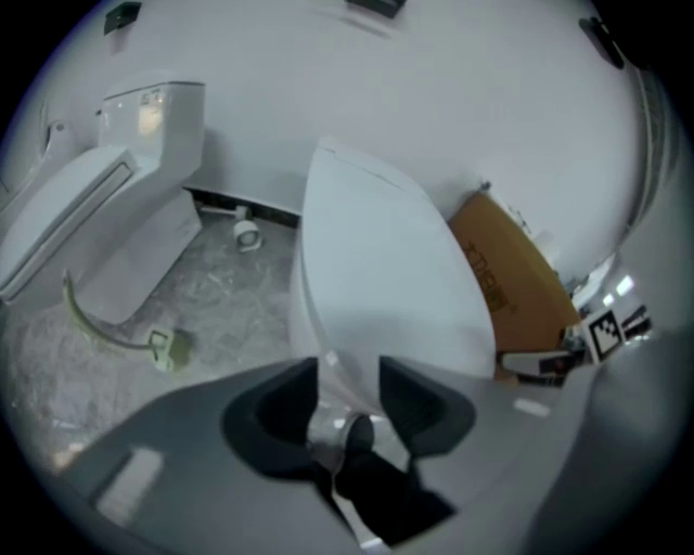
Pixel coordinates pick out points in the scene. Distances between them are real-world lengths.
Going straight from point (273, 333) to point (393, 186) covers 59.6 centimeters.
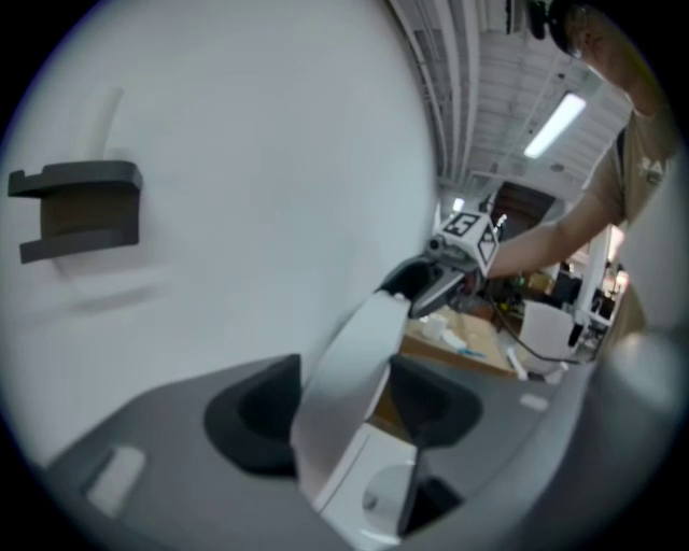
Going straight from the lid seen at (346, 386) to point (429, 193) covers 270.8 centimeters.
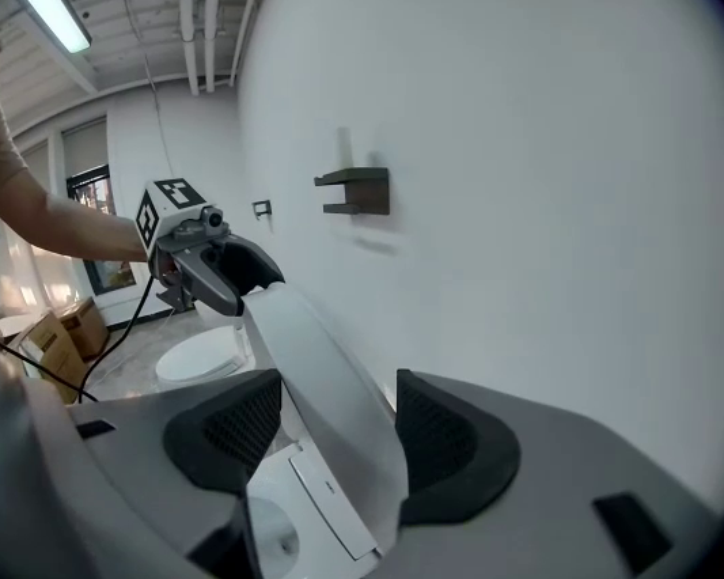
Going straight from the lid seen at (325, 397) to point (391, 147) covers 43.3 centimeters.
